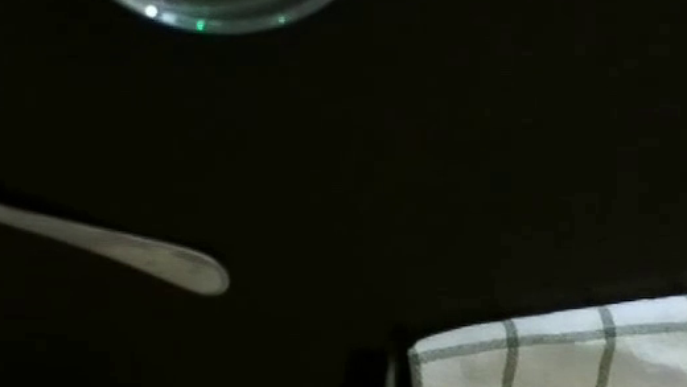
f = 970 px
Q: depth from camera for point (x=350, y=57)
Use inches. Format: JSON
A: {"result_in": 12.2}
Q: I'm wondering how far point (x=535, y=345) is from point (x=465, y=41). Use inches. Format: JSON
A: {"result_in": 4.6}
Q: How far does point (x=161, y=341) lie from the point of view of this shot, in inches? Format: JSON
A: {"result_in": 13.2}
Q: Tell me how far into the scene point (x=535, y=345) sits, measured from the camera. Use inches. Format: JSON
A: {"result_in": 13.9}
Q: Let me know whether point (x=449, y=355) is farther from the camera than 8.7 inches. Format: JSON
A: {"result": true}
